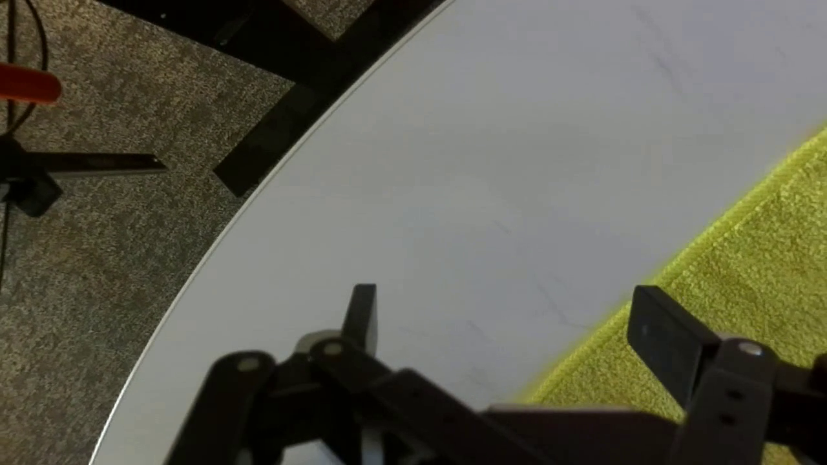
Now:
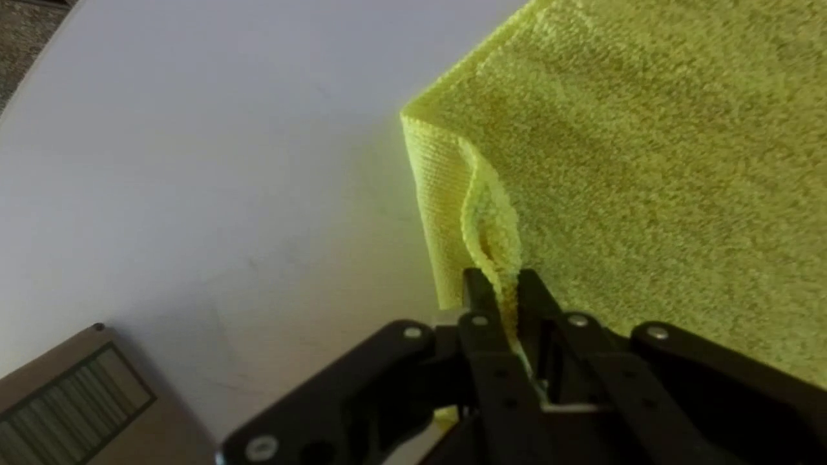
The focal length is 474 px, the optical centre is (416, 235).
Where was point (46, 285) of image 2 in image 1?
hidden
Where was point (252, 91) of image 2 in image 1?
[439, 233]
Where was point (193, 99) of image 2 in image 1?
[381, 248]
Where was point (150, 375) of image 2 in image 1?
out of view
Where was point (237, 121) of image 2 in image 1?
[424, 262]
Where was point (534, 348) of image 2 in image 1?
on the gripper
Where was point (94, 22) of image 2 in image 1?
[285, 195]
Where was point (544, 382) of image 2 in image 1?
on the gripper
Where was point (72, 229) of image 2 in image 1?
hidden
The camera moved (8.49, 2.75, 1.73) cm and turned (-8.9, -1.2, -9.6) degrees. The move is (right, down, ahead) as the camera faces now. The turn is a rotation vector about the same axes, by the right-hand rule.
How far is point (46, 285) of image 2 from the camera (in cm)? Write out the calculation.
Same point in image 1: hidden, so can't triangulate
Depth ≈ 24.8 cm
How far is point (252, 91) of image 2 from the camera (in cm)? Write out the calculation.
Same point in image 1: (439, 233)
Lens distortion: small
Without the rotation = (439, 233) rotated by (8.9, 1.2, 9.6) degrees = (456, 164)
Parallax in x = 456 − 252 = 204 px
Pixels from centre = 456 − 416 = 40 px
Depth = (focal length × move right − pixels from centre × move ahead) / parallax = (474 × 8.49 − 40 × 1.73) / 204 = (4024.26 − 69.2) / 204 = 3955.06 / 204 = 19.4 cm
